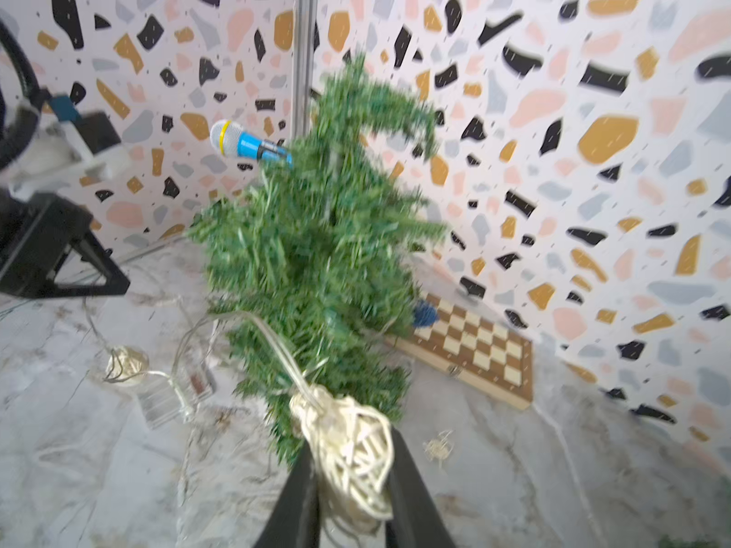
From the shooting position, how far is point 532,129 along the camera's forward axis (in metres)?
0.48

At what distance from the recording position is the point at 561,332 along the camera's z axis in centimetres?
59.2

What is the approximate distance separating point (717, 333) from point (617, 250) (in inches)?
6.32

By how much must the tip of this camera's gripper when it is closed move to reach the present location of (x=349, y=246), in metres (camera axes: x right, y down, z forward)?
(-0.008, -0.068, 0.120)

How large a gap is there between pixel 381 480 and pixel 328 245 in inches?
6.46

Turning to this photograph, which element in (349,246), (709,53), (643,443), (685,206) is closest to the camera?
(349,246)

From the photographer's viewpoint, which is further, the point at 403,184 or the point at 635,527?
the point at 403,184

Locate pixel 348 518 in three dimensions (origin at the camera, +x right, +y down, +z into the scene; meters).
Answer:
(-0.004, 0.057, 0.076)

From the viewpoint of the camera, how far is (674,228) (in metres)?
0.43

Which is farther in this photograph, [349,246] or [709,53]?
[709,53]

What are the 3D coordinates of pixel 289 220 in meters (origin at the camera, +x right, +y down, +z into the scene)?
(-0.053, -0.034, 0.208)

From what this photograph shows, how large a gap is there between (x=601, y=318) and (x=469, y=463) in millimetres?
330

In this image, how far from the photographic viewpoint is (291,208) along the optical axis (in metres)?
0.21

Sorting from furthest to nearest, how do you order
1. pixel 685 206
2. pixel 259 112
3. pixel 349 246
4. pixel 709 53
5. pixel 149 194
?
1. pixel 259 112
2. pixel 149 194
3. pixel 685 206
4. pixel 709 53
5. pixel 349 246

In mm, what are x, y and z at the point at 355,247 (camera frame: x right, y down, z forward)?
(-7, -17, 213)

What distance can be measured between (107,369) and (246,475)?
23.6 centimetres

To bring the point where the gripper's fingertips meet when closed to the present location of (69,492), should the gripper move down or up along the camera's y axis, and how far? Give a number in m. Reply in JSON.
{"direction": "down", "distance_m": 0.168}

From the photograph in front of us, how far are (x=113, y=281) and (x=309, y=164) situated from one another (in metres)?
0.20

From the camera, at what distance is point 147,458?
350 millimetres

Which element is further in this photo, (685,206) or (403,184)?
(403,184)

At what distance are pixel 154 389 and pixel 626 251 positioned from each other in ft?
2.31

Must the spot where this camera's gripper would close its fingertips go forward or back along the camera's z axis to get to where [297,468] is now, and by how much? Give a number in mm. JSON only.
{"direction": "back", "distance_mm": 19}

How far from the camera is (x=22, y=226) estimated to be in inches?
7.42

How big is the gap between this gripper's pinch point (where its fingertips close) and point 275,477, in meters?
0.34

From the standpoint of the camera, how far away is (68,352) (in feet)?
1.34

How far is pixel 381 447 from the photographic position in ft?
0.26

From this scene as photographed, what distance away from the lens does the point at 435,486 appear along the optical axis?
399 mm
